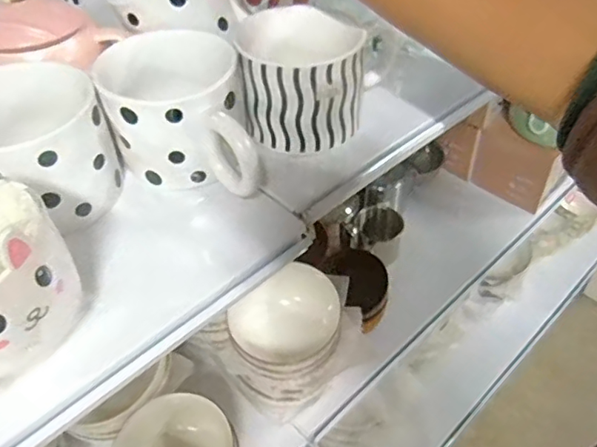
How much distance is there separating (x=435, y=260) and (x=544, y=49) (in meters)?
0.59

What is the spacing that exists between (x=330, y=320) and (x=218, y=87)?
35.5 centimetres

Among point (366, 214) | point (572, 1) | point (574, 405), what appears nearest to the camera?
point (572, 1)

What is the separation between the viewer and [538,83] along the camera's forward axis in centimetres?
29.7

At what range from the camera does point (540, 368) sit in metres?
1.48

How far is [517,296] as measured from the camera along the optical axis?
1.21 metres

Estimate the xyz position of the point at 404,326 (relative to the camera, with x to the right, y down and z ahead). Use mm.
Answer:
(157, 153, 792)

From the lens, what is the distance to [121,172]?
16.03 inches

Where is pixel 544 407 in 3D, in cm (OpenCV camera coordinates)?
(65.9, 49.3, 141.3)

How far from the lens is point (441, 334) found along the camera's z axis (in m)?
1.05

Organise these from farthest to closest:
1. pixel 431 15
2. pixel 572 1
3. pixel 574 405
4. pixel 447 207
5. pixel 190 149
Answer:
pixel 574 405 → pixel 447 207 → pixel 190 149 → pixel 431 15 → pixel 572 1

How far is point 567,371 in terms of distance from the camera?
141.3cm

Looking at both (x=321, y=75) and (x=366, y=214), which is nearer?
(x=321, y=75)

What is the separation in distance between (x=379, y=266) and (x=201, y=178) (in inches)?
14.97

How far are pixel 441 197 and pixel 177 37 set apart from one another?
640mm

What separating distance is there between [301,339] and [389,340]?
0.600 feet

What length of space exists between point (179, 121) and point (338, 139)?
0.13 m

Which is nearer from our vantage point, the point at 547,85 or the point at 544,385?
the point at 547,85

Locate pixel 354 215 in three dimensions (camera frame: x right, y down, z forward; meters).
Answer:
(0.087, -0.012, 0.828)

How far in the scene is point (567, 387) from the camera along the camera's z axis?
54.81 inches

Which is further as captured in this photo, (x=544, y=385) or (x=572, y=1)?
(x=544, y=385)

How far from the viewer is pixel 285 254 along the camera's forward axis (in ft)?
1.25

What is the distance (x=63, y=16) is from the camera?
41.2cm
